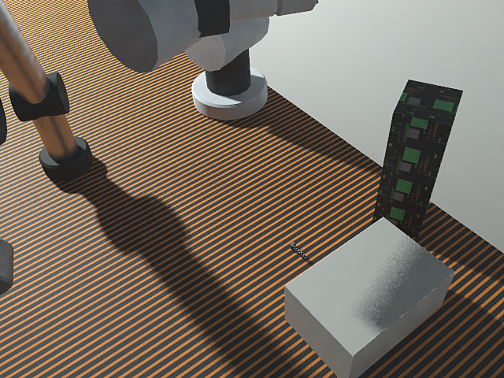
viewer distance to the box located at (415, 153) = 59.6 centimeters
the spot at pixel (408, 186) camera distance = 63.5 centimeters
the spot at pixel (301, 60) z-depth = 140.1 centimeters
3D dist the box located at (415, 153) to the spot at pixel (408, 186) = 5.5 centimeters
